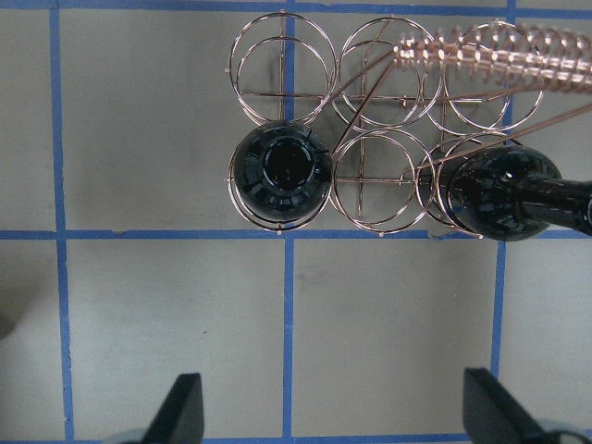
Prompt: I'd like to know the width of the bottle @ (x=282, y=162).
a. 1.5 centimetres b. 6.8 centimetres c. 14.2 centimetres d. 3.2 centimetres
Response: b. 6.8 centimetres

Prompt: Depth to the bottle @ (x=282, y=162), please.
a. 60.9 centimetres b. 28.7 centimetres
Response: b. 28.7 centimetres

